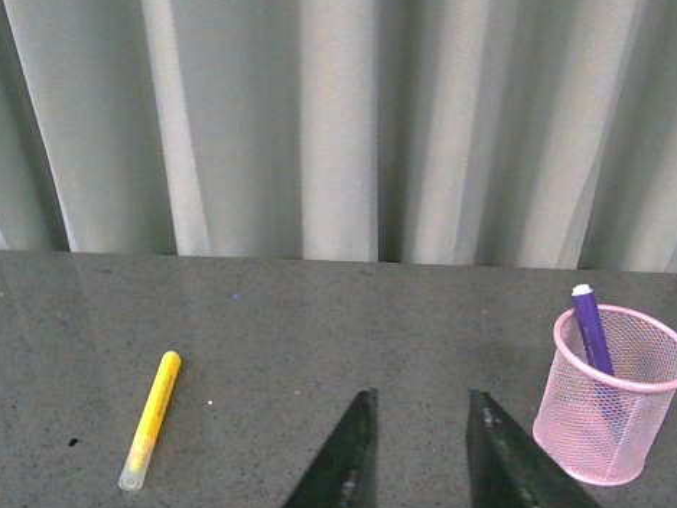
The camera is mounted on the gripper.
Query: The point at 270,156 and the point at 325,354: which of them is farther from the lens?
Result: point at 270,156
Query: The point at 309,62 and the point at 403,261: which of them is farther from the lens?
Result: point at 403,261
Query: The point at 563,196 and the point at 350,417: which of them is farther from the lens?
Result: point at 563,196
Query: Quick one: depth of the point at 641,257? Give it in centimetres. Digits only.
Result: 66.4
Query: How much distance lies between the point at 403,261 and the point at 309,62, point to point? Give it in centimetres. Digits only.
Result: 25.4
